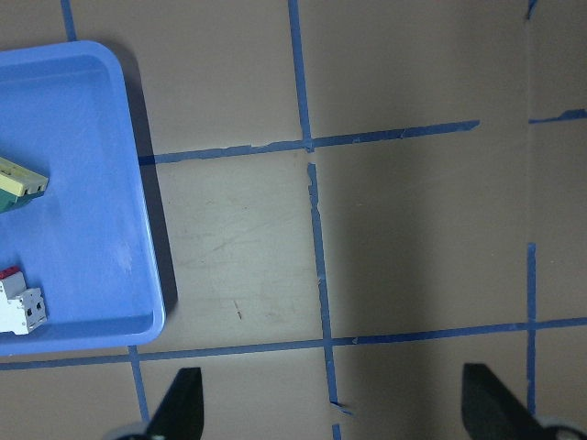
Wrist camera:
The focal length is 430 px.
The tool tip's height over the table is 32.9 cm.
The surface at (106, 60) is 3.0 cm above the table.
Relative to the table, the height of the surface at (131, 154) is 3.1 cm.
